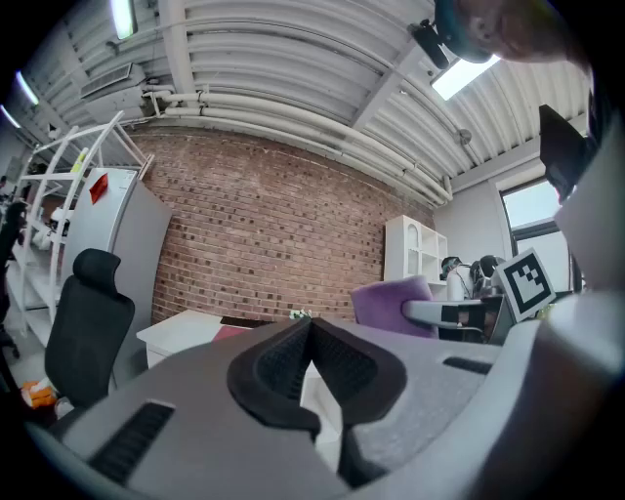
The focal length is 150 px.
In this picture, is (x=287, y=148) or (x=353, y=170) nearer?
(x=287, y=148)

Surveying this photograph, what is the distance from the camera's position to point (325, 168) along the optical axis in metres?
1.546

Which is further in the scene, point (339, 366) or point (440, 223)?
point (440, 223)

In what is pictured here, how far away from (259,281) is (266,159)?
1.186 m

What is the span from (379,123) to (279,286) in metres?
2.082

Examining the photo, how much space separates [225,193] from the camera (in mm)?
1155

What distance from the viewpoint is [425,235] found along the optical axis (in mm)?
1532

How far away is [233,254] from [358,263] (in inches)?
46.83

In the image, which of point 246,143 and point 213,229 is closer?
point 213,229

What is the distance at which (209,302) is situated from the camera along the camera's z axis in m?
0.996

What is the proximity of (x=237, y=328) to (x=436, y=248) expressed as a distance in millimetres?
2276

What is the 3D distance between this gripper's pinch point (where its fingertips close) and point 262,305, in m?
1.174

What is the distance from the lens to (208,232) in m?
1.071

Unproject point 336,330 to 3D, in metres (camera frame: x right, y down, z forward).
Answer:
(0.016, 0.053, 0.086)

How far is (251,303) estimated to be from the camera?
3.622 ft

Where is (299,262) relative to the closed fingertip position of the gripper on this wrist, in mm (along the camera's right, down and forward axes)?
(-110, 71, 1177)

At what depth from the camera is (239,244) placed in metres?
1.144

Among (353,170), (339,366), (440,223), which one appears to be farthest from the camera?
(440,223)

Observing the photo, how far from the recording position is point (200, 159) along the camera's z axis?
1108mm

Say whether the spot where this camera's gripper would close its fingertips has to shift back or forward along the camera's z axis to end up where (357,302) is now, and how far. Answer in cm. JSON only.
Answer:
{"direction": "forward", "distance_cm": 11.1}

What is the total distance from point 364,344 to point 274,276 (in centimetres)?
119.6

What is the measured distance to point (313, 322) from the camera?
3.90 inches

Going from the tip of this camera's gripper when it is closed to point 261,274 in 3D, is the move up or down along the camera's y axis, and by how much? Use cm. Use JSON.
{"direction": "down", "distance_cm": 16.7}

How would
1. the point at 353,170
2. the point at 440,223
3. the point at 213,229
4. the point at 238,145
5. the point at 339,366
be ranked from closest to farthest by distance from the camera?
the point at 339,366 < the point at 213,229 < the point at 238,145 < the point at 353,170 < the point at 440,223

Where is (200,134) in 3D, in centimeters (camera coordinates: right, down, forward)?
(-118.9, -123.2, 112.6)

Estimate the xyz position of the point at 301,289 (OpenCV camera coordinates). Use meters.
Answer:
(-0.084, 0.363, 1.256)

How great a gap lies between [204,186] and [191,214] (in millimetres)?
284
